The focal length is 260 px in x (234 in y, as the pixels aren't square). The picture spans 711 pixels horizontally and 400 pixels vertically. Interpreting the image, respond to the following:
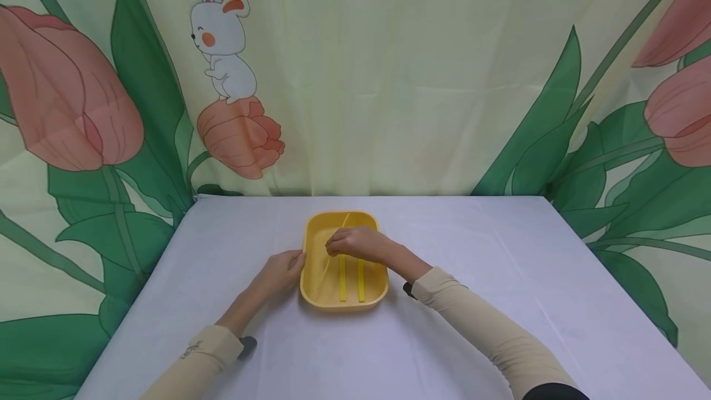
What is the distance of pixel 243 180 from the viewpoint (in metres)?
0.741

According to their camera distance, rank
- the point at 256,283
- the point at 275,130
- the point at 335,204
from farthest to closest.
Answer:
the point at 335,204 > the point at 275,130 > the point at 256,283

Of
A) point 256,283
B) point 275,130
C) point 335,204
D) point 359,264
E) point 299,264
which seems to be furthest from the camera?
point 335,204

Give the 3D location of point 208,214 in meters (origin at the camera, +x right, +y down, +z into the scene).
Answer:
(-0.376, 0.042, 0.678)

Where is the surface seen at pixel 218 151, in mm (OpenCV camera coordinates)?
(-325, -130, 629)

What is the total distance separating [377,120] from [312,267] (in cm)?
39.2

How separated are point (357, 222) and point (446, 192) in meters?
0.349

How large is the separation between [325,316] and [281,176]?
0.437 meters

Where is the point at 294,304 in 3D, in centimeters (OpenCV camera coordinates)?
(-11.4, 22.6, 51.1)

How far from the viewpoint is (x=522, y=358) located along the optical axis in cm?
30.0

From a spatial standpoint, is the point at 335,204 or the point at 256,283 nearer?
the point at 256,283

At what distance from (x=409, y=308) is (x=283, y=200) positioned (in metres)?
0.453

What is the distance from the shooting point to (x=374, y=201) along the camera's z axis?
75.2cm

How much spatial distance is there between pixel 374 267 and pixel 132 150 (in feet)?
1.855

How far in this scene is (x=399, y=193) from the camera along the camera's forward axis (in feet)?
2.582

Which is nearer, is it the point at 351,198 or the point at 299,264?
the point at 299,264

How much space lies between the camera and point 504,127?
2.028 ft

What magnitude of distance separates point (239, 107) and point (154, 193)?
294 mm

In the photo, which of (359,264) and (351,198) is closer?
(359,264)

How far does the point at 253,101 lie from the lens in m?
0.588

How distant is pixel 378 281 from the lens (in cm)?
54.6

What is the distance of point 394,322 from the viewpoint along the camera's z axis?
48.6 centimetres

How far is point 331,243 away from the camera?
0.490 meters
